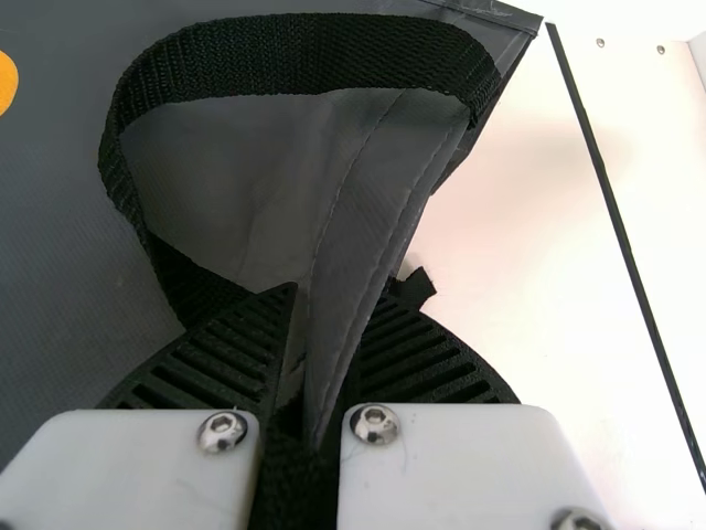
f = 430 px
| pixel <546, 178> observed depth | 0.454 metres |
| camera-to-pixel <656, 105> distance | 0.579 metres |
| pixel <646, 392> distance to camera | 0.446 metres |
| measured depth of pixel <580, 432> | 0.398 metres |
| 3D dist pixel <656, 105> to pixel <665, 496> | 0.481 metres |
